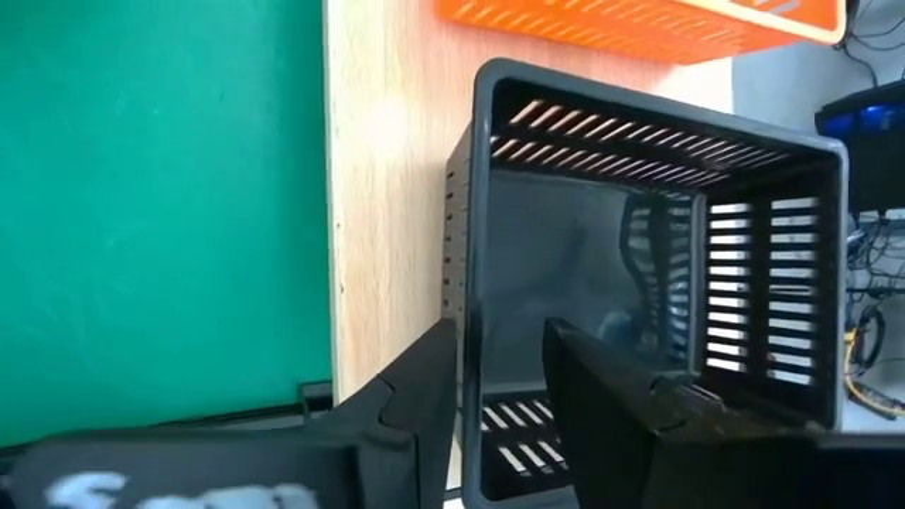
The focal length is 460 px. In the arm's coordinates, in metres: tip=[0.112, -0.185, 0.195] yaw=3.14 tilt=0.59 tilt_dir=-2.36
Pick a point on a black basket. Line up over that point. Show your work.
Black basket: at (638, 242)
Spot straight below the gripper: (339, 301)
Offset right in the image ~ 0.092 m
Offset up in the image ~ 0.029 m
Image right, in the arm's axes = (cos(yaw), sin(yaw)) = (cos(3.14), sin(3.14)) = (-1.000, 0.002)
Image up, in the arm's axes = (-sin(yaw), cos(yaw)) = (-0.002, -1.000)
Move = offset right * image right + offset up * image up = 0.092 * (-1.000, 0.002) + 0.029 * (-0.002, -1.000) = (-0.092, -0.029) m
Goal = tip + move = (0.112, -0.185) + (-0.092, -0.029) = (0.020, -0.214) m
Distance to move = sqrt((-0.092)**2 + (-0.029)**2) = 0.096 m
Lined up already (within 0.02 m)? 0.096 >= 0.02, so no
